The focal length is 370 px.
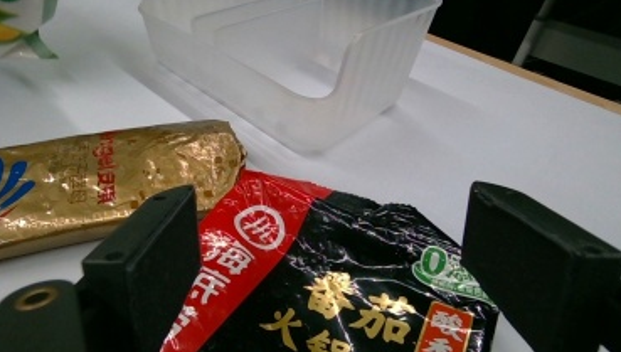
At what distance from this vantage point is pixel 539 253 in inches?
2.74

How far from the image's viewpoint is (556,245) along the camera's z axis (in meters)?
0.065

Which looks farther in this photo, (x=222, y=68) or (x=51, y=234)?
(x=222, y=68)

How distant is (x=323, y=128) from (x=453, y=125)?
0.134 meters

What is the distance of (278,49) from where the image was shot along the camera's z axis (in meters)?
0.339

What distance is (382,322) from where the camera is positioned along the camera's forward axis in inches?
6.11

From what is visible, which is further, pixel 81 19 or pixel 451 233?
pixel 81 19

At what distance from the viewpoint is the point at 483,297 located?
0.160 metres

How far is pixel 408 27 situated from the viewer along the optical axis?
0.252m

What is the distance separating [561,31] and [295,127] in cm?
161.9

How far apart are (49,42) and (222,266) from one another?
35.5cm

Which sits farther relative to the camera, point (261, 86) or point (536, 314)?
point (261, 86)

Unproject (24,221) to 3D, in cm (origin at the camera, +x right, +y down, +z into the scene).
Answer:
(-14.6, 2.3, 18.1)

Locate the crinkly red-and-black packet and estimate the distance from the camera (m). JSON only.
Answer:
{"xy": [323, 305], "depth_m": 0.161}

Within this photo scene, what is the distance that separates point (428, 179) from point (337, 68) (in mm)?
162

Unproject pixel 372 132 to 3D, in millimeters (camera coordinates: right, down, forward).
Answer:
(51, -36, 301)

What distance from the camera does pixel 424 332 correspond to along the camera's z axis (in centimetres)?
15.1

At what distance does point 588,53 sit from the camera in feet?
4.644
